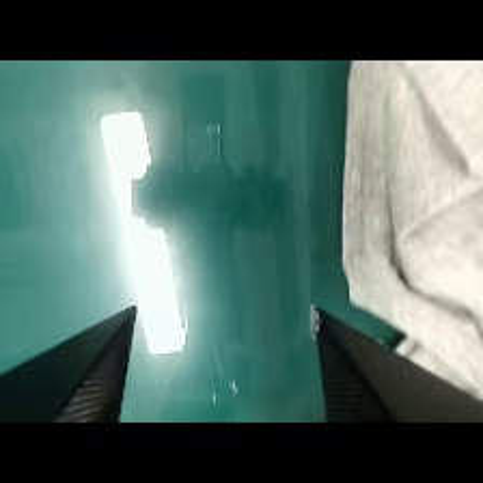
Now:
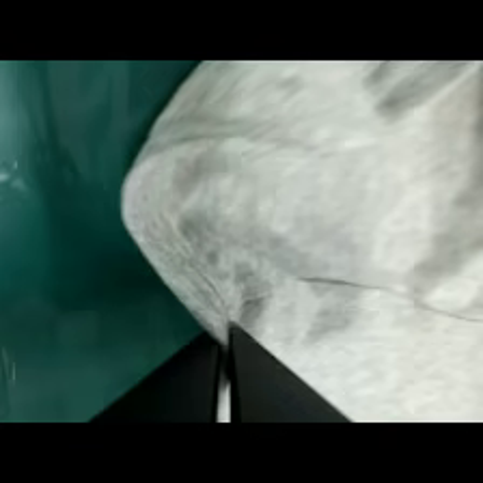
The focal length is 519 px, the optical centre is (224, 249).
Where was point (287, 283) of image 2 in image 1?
out of view
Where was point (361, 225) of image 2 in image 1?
out of view
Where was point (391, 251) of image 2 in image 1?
out of view
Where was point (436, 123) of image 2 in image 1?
out of view
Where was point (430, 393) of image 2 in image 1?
out of view
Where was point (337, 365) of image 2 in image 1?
out of view
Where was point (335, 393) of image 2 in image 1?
out of view
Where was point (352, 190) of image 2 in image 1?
out of view
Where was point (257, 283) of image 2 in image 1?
out of view
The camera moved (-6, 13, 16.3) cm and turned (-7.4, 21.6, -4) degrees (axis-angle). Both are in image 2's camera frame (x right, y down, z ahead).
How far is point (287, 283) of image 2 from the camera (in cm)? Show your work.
Match in image 1: out of view, so can't triangulate
Depth ≈ 18.4 cm
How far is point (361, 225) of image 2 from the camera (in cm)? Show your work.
Match in image 1: out of view, so can't triangulate
Depth ≈ 18.2 cm
